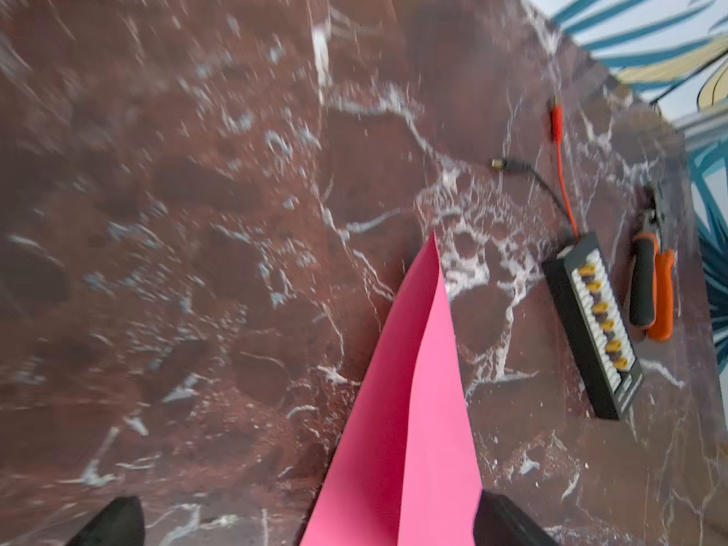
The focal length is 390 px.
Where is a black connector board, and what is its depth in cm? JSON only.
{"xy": [579, 282], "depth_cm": 32.3}
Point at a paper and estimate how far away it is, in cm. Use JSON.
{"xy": [364, 523], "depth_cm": 20.4}
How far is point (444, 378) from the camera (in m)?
0.244
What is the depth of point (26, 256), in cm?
14.6
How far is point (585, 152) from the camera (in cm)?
40.2
